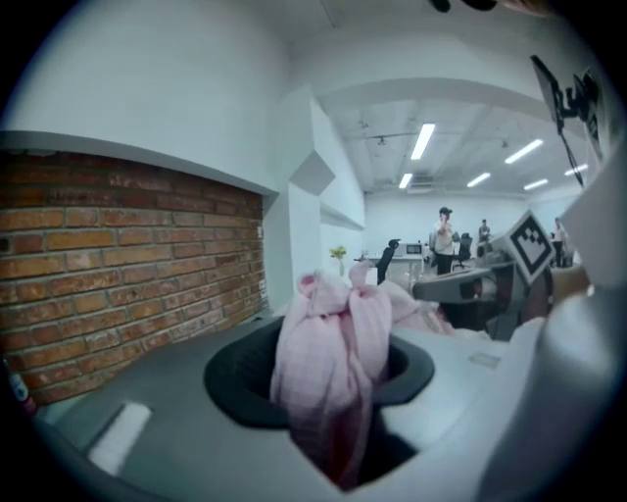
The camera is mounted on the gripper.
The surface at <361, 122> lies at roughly 2.0 m from the camera.
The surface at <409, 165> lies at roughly 3.3 m from the camera.
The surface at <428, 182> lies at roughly 3.9 m from the camera.
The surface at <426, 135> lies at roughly 1.8 m from the camera.
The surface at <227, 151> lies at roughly 0.5 m from the camera.
